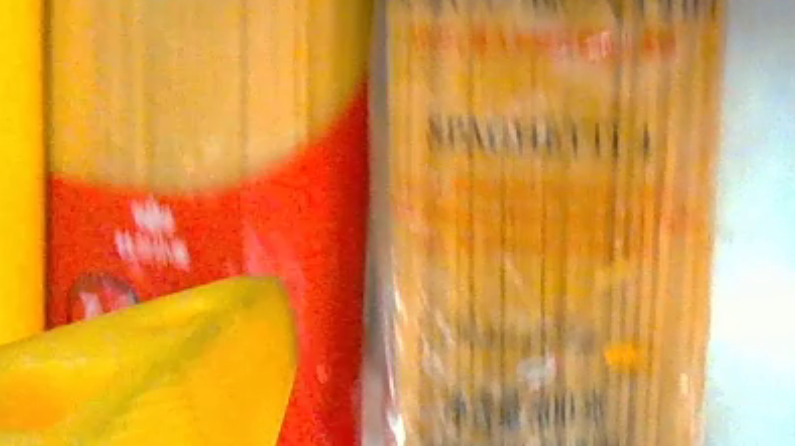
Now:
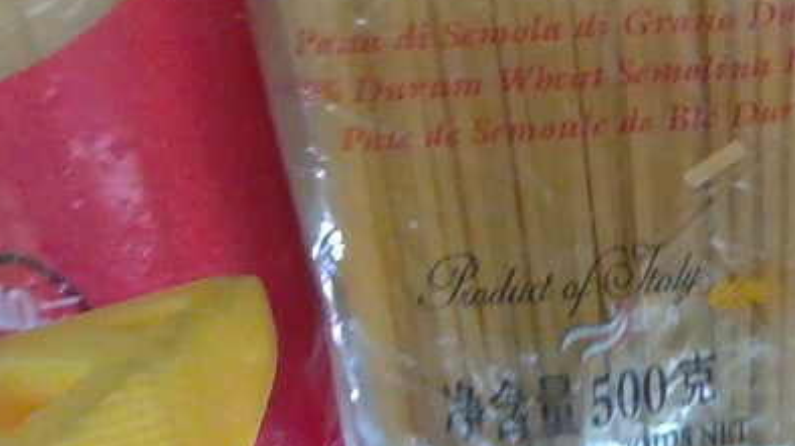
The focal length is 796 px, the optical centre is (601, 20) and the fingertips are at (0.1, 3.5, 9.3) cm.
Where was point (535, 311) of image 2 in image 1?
[503, 350]
